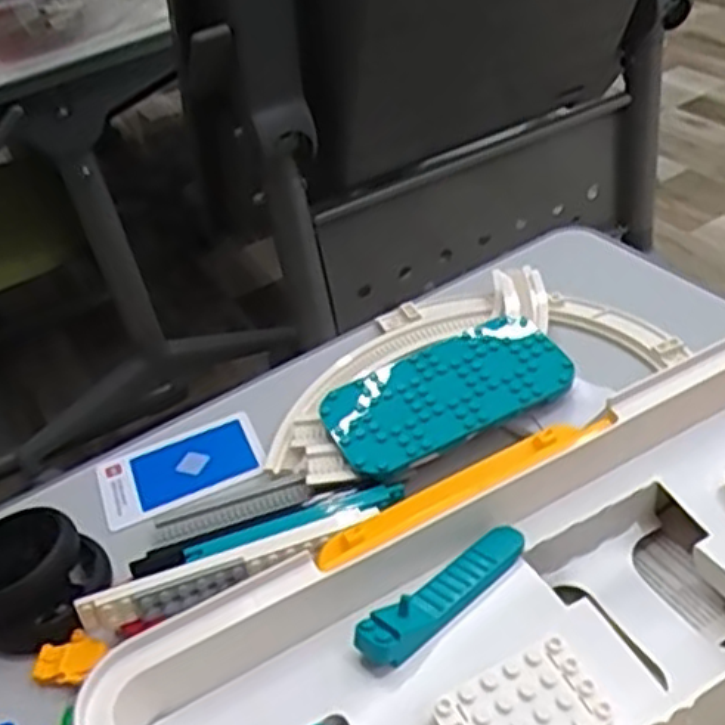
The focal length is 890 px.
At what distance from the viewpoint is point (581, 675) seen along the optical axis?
0.863 ft

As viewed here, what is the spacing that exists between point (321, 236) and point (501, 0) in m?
0.37

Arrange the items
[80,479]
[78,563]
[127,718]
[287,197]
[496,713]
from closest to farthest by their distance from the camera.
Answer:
[496,713] → [127,718] → [78,563] → [80,479] → [287,197]

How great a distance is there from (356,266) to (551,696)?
1012 millimetres

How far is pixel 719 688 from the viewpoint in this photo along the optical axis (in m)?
0.25

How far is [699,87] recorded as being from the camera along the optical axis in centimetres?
246.3

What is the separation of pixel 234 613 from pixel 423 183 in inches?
38.38

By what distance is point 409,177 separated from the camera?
1181mm

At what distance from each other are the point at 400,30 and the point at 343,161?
0.18 m

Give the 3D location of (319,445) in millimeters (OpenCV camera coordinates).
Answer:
(-21, 41, 445)

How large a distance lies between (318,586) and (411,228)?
0.98m

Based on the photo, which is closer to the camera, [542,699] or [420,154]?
[542,699]

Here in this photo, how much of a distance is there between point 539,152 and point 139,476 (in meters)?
0.96

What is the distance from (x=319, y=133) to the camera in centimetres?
102.9

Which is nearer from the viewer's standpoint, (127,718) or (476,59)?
(127,718)

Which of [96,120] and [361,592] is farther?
[96,120]

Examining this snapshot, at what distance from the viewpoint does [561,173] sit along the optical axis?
4.296 ft

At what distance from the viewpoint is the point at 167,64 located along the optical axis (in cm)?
118.5

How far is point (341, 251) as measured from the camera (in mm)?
1212

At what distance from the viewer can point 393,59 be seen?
1.00m

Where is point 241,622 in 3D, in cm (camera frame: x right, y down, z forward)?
(-4.0, 8.5, 29.2)

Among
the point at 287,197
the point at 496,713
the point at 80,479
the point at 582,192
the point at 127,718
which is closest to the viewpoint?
the point at 496,713

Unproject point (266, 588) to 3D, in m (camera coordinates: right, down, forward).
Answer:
(-0.032, 0.076, 0.298)
